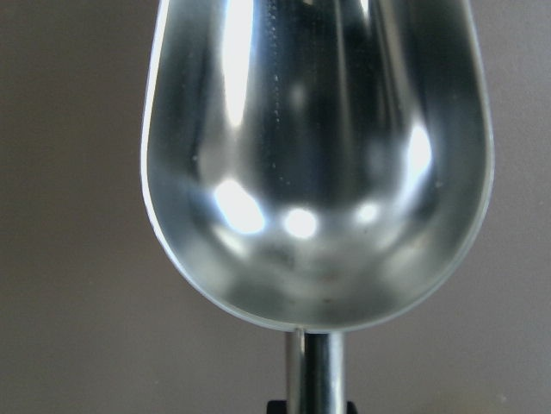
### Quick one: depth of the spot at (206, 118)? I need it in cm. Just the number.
12.5

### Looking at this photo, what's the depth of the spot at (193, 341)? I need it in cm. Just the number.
23.0

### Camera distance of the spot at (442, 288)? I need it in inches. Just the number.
8.9

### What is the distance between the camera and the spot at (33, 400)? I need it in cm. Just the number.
23.7

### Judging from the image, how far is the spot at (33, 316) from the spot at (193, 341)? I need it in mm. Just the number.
90

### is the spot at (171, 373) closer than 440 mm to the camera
Yes.

